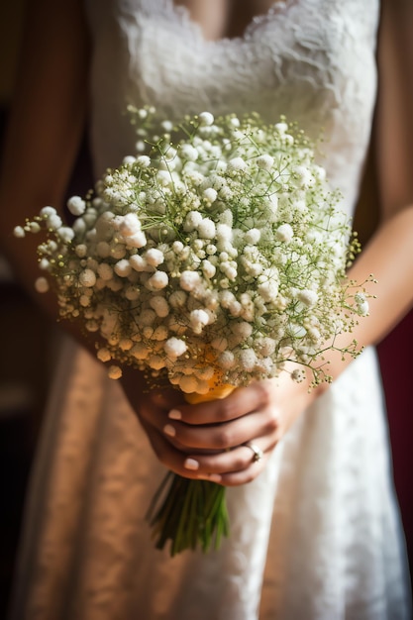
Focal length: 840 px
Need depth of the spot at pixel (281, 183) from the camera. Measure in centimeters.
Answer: The depth is 67.4 centimeters.
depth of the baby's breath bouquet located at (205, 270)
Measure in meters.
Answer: 0.617 meters, roughly.
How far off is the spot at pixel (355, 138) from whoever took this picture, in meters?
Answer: 0.858 meters.
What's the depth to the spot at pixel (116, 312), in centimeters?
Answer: It's 67.1 centimeters away.
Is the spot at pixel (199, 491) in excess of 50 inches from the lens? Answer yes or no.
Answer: no
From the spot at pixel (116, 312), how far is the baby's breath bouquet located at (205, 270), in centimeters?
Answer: Approximately 9.5 centimeters.
